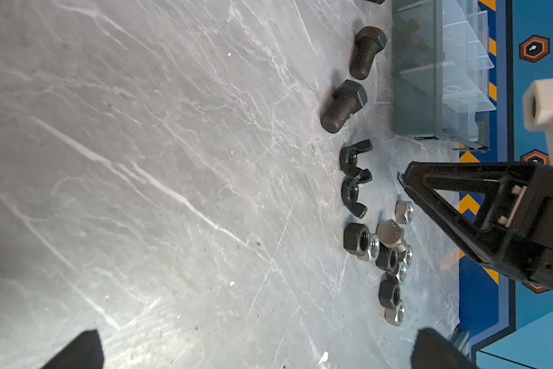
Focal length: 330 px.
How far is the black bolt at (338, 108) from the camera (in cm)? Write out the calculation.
True size ~ 4.4 cm
Edges: (322, 125), (361, 86)
Size in pixels = sqrt((361 - 322)**2 + (125 - 86)**2) = 55 px
Depth = focal length * true size / size in pixels = 330 * 4.4 / 55 = 26.4 cm
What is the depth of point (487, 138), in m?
0.52
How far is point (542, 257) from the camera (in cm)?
20.0
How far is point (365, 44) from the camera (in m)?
0.29
